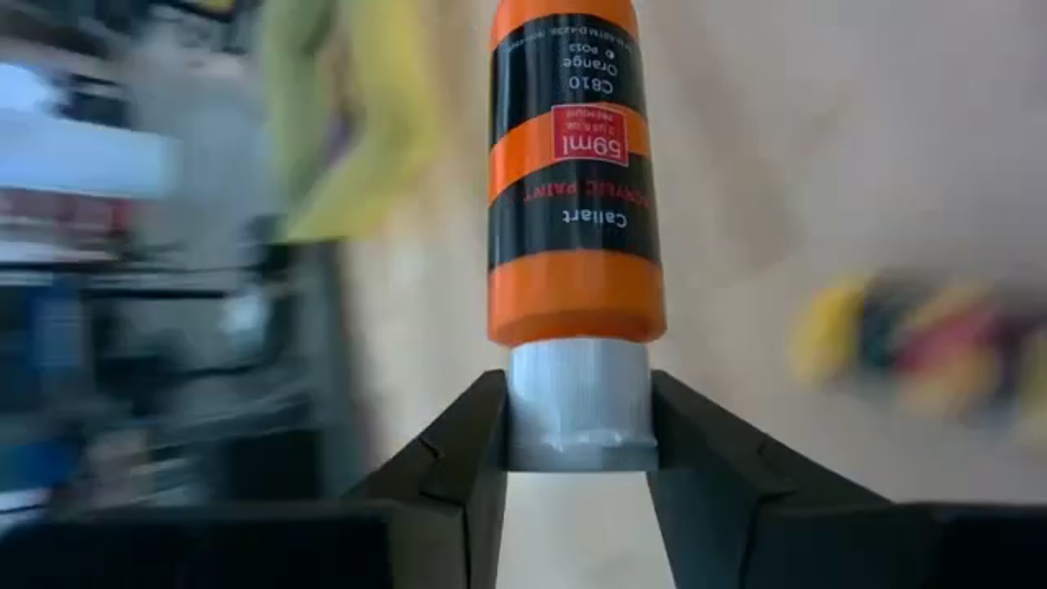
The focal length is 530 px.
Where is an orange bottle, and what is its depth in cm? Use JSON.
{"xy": [576, 305], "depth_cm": 8.7}
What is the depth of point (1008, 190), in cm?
16.6
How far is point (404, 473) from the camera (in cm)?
6.5
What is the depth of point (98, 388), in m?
2.88
